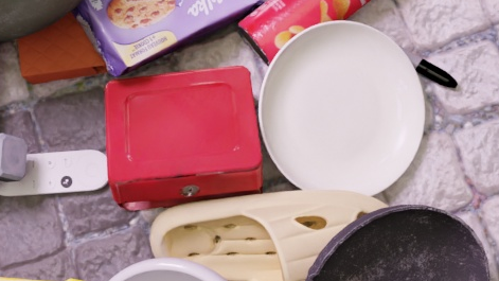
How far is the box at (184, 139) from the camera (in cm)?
99.3
